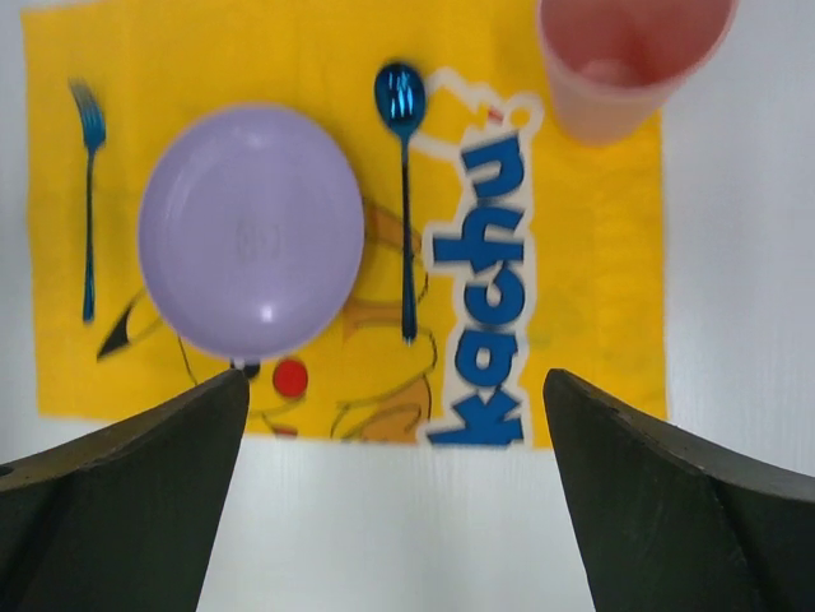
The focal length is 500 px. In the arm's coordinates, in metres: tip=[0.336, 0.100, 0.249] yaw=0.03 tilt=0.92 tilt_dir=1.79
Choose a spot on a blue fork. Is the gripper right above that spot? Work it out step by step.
Blue fork: at (94, 133)
Where the gripper would land: (473, 345)
Gap right in the image: about -0.342 m
Gap up in the image: about 0.188 m
Image right, in the arm's axes = (cos(yaw), sin(yaw)) = (cos(0.03), sin(0.03)) = (1.000, 0.030)
Image up, in the arm's axes = (-sin(yaw), cos(yaw)) = (-0.030, 1.000)
Move = gap right * image right + gap up * image up = -0.342 * (1.000, 0.030) + 0.188 * (-0.030, 1.000) = (-0.348, 0.178) m
Target = tip + move = (0.336, 0.100) + (-0.348, 0.178) = (-0.012, 0.278) m
Length of the move = sqrt((-0.348)^2 + 0.178^2) = 0.391 m
Lined up (within 0.02 m)? 0.391 >= 0.02, so no
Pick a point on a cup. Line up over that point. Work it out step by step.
Cup: at (618, 56)
Where the gripper would land: (473, 345)
Gap right in the image: about 0.101 m
Gap up in the image: about 0.200 m
Image right, in the arm's axes = (cos(yaw), sin(yaw)) = (cos(0.03), sin(0.03)) = (1.000, 0.030)
Image up, in the arm's axes = (-sin(yaw), cos(yaw)) = (-0.030, 1.000)
Move = gap right * image right + gap up * image up = 0.101 * (1.000, 0.030) + 0.200 * (-0.030, 1.000) = (0.095, 0.203) m
Target = tip + move = (0.336, 0.100) + (0.095, 0.203) = (0.431, 0.303) m
Length of the move = sqrt(0.095^2 + 0.203^2) = 0.224 m
Lined up to begin with (within 0.02 m)? 0.224 >= 0.02, so no
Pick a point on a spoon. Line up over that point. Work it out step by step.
Spoon: at (400, 94)
Where the gripper would land: (473, 345)
Gap right in the image: about -0.050 m
Gap up in the image: about 0.182 m
Image right, in the arm's axes = (cos(yaw), sin(yaw)) = (cos(0.03), sin(0.03)) = (1.000, 0.030)
Image up, in the arm's axes = (-sin(yaw), cos(yaw)) = (-0.030, 1.000)
Move = gap right * image right + gap up * image up = -0.050 * (1.000, 0.030) + 0.182 * (-0.030, 1.000) = (-0.055, 0.180) m
Target = tip + move = (0.336, 0.100) + (-0.055, 0.180) = (0.281, 0.280) m
Length of the move = sqrt((-0.055)^2 + 0.180^2) = 0.188 m
Lined up to begin with (within 0.02 m)? 0.188 >= 0.02, so no
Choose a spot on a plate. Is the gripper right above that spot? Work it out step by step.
Plate: at (252, 217)
Where the gripper would land: (473, 345)
Gap right in the image: about -0.181 m
Gap up in the image: about 0.103 m
Image right, in the arm's axes = (cos(yaw), sin(yaw)) = (cos(0.03), sin(0.03)) = (1.000, 0.030)
Image up, in the arm's axes = (-sin(yaw), cos(yaw)) = (-0.030, 1.000)
Move = gap right * image right + gap up * image up = -0.181 * (1.000, 0.030) + 0.103 * (-0.030, 1.000) = (-0.184, 0.098) m
Target = tip + move = (0.336, 0.100) + (-0.184, 0.098) = (0.152, 0.198) m
Length of the move = sqrt((-0.184)^2 + 0.098^2) = 0.208 m
Lined up (within 0.02 m)? 0.208 >= 0.02, so no
